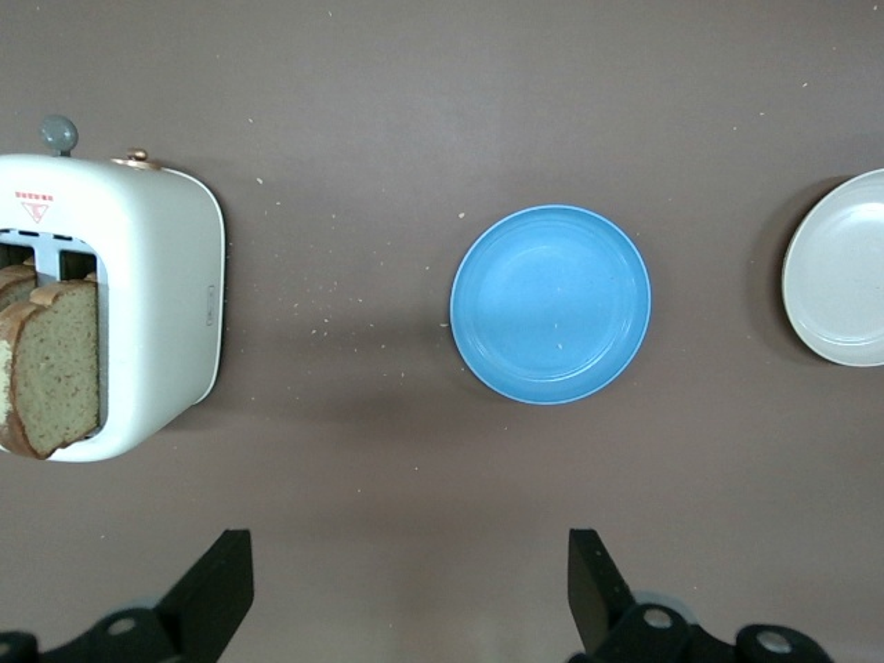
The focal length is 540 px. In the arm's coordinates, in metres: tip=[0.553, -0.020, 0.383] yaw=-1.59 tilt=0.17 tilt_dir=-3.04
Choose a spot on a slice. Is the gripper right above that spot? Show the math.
Slice: pixel (50, 330)
Where the gripper would land: (428, 301)
Error right in the picture ≈ -0.235 m
Error up in the picture ≈ 0.027 m (measured parallel to the ground, though from here the point appears below the landing spot)
Picture right, in the arm's axes = (cos(yaw), sin(yaw)) = (cos(-1.59), sin(-1.59)) = (-0.019, -1.000)
Picture up, in the arm's axes = (-sin(yaw), cos(yaw)) = (1.000, -0.019)
Move = error right * picture right + error up * picture up = -0.235 * (-0.019, -1.000) + 0.027 * (1.000, -0.019) = (0.031, 0.234) m
Target = tip + move = (0.553, -0.020) + (0.031, 0.234) = (0.584, 0.214) m
Distance to move = sqrt(0.031^2 + 0.234^2) = 0.236 m
Lined up (within 0.02 m)? 0.236 >= 0.02, so no
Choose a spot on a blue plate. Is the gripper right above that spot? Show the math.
Blue plate: pixel (550, 293)
Where the gripper would land: (428, 301)
Error right in the picture ≈ 0.124 m
Error up in the picture ≈ 0.006 m
Picture right, in the arm's axes = (cos(yaw), sin(yaw)) = (cos(-1.59), sin(-1.59)) = (-0.019, -1.000)
Picture up, in the arm's axes = (-sin(yaw), cos(yaw)) = (1.000, -0.019)
Move = error right * picture right + error up * picture up = 0.124 * (-0.019, -1.000) + 0.006 * (1.000, -0.019) = (0.004, -0.124) m
Target = tip + move = (0.553, -0.020) + (0.004, -0.124) = (0.557, -0.144) m
Distance to move = sqrt(0.004^2 + (-0.124)^2) = 0.124 m
Lined up (within 0.02 m)? 0.124 >= 0.02, so no
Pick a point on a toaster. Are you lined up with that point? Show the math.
Toaster: pixel (136, 221)
Where the gripper would land: (428, 301)
Error right in the picture ≈ -0.200 m
Error up in the picture ≈ 0.090 m
Picture right, in the arm's axes = (cos(yaw), sin(yaw)) = (cos(-1.59), sin(-1.59)) = (-0.019, -1.000)
Picture up, in the arm's axes = (-sin(yaw), cos(yaw)) = (1.000, -0.019)
Move = error right * picture right + error up * picture up = -0.200 * (-0.019, -1.000) + 0.090 * (1.000, -0.019) = (0.094, 0.198) m
Target = tip + move = (0.553, -0.020) + (0.094, 0.198) = (0.647, 0.178) m
Distance to move = sqrt(0.094^2 + 0.198^2) = 0.219 m
Lined up (within 0.02 m)? 0.219 >= 0.02, so no
